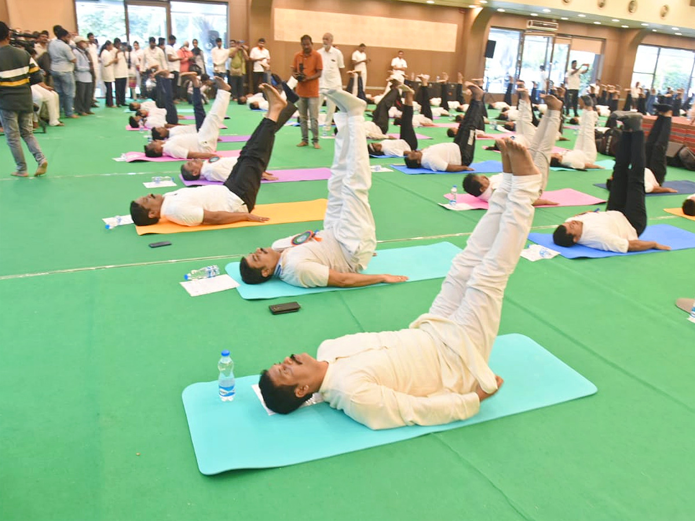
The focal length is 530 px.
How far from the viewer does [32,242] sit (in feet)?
14.7

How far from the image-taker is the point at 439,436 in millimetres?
2371

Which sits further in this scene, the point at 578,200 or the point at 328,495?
the point at 578,200

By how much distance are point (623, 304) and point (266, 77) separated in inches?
557

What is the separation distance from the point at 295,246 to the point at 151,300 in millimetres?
1072

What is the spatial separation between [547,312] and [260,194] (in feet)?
12.3

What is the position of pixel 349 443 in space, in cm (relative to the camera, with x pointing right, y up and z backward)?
(1, -79, -229)

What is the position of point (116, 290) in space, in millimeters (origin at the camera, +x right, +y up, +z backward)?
(-1606, -212, -3678)

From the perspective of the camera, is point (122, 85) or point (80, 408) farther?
point (122, 85)

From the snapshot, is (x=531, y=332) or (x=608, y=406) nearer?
(x=608, y=406)

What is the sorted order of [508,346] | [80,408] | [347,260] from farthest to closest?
1. [347,260]
2. [508,346]
3. [80,408]

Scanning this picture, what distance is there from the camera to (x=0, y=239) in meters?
4.54

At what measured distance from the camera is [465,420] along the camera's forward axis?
2.46 metres

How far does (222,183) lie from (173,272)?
9.02ft

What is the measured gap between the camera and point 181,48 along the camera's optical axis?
14508 millimetres

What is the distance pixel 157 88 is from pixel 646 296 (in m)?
10.8

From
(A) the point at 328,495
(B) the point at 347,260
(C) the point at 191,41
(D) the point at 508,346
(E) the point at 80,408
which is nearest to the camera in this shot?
(A) the point at 328,495

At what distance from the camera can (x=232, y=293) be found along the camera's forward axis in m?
3.70

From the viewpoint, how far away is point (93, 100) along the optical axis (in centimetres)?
1274

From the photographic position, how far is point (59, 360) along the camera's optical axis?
9.27 feet

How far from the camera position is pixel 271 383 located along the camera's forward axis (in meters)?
2.30

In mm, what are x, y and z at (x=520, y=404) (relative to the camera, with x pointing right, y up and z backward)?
(845, -703, -2582)

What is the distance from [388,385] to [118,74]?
1339cm
